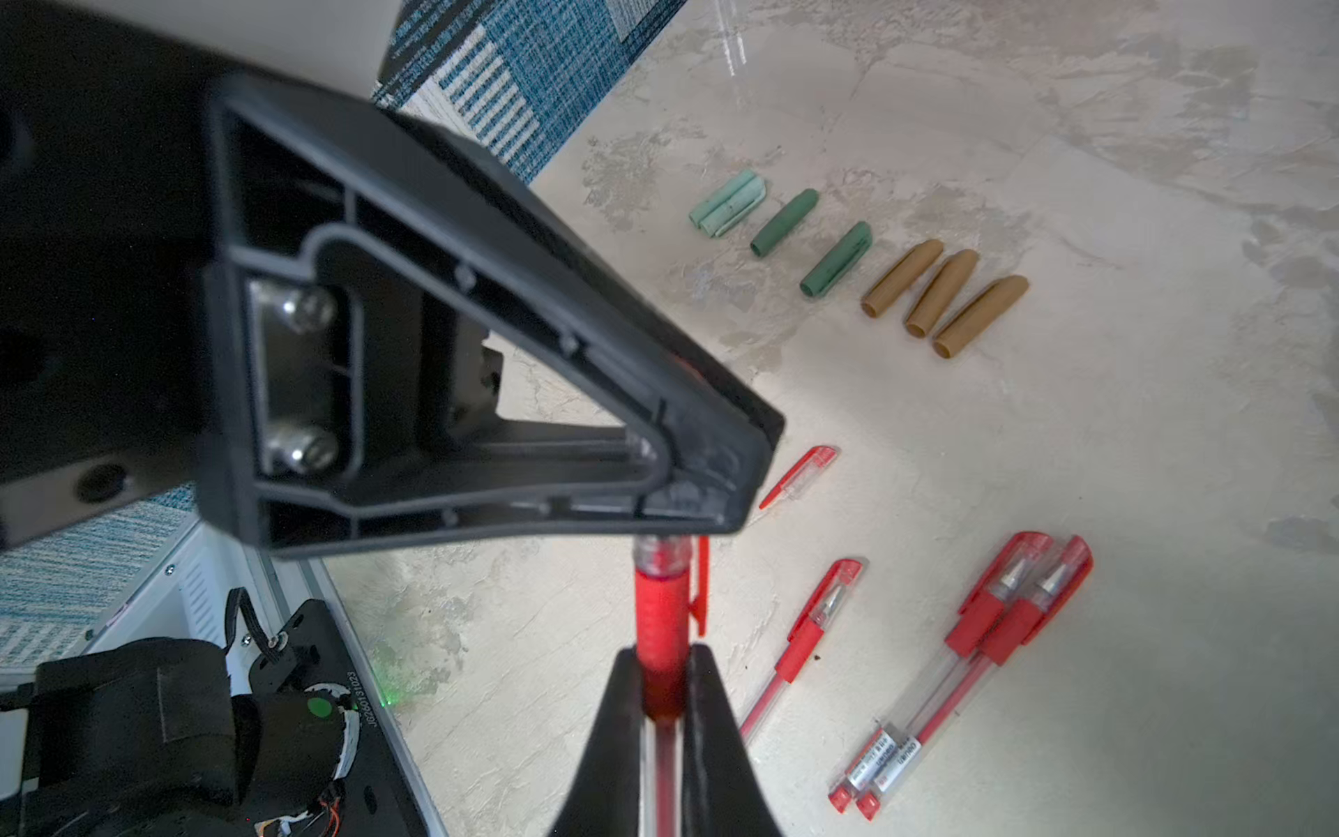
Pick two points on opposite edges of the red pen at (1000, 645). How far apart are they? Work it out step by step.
Physical size ~ 14.9 cm
Edges: (857, 805), (1089, 547)
Size in pixels = sqrt((1089 - 857)**2 + (805 - 547)**2) = 347 px
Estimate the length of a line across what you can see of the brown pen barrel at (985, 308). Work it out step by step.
Physical size ~ 6.1 cm
Edges: (936, 352), (1021, 276)
Size in pixels = sqrt((1021 - 936)**2 + (352 - 276)**2) = 114 px
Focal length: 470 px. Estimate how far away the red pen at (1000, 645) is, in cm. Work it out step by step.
Distance = focal length * physical size / size in pixels = 470 * 14.9 / 347 = 20.2 cm
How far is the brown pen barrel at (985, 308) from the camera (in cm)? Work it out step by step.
Distance = focal length * physical size / size in pixels = 470 * 6.1 / 114 = 25.1 cm
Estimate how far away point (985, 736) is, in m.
0.20
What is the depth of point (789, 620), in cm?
25.0
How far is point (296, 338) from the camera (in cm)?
6.6
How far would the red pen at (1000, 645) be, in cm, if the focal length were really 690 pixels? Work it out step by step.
Distance = focal length * physical size / size in pixels = 690 * 14.9 / 347 = 29.6 cm
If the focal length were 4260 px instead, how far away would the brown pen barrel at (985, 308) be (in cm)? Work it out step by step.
Distance = focal length * physical size / size in pixels = 4260 * 6.1 / 114 = 227.9 cm
